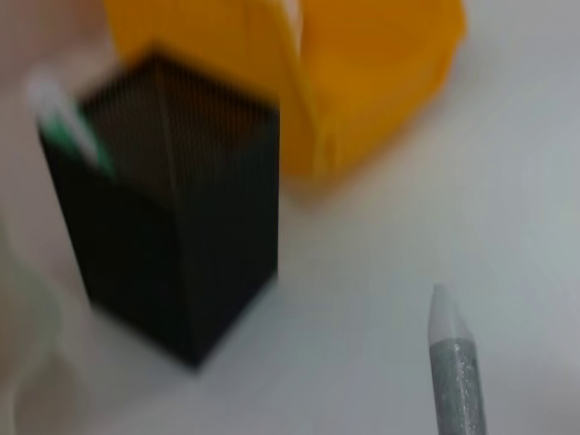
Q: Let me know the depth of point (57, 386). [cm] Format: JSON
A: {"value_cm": 31.7}
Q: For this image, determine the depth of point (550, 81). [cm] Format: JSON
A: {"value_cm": 49.1}
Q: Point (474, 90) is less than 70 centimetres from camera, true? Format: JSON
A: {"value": true}
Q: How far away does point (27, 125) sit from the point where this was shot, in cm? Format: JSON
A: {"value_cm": 43.9}
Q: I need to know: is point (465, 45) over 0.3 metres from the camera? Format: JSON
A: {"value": true}
